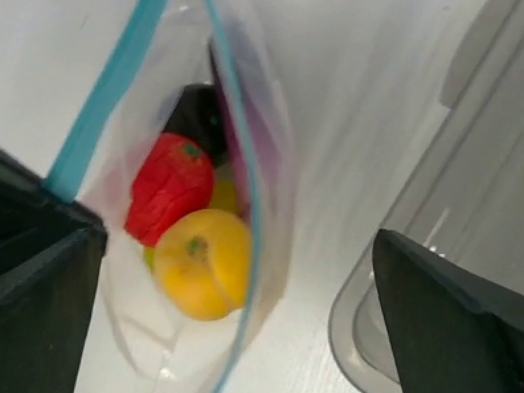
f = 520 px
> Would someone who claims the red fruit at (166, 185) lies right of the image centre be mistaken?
yes
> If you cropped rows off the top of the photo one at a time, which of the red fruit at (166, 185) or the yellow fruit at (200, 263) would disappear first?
the red fruit
